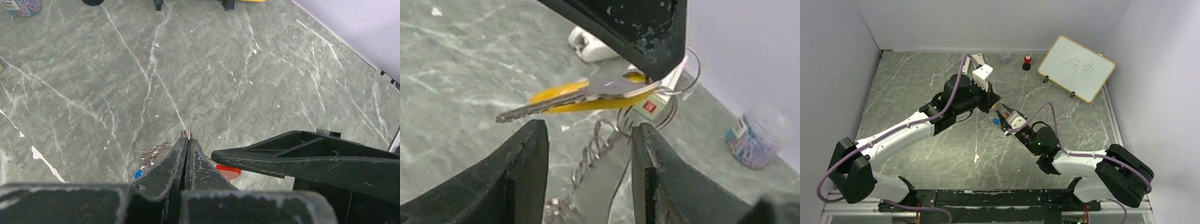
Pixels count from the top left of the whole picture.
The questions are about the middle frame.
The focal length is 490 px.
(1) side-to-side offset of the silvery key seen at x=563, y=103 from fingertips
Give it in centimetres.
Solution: 1 cm left
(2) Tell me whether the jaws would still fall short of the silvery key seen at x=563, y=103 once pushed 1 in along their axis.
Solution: no
